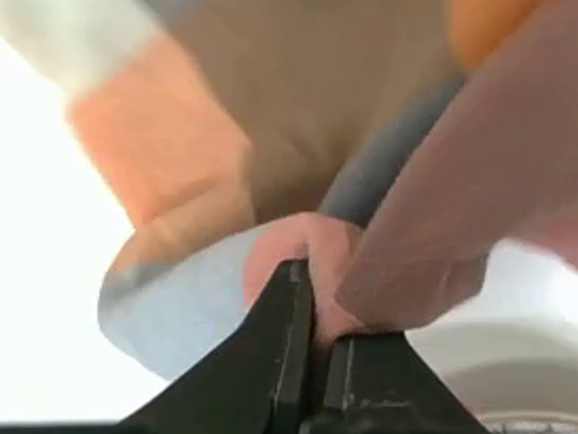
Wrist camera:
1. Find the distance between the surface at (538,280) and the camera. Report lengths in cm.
~34 cm
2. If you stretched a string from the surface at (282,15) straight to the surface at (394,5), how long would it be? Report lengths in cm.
~4 cm
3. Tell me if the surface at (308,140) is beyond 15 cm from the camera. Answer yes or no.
yes
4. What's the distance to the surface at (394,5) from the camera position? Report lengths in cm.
~28 cm
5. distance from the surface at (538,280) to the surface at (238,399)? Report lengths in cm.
~27 cm
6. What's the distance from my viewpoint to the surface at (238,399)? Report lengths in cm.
~9 cm
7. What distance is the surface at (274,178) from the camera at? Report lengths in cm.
~30 cm
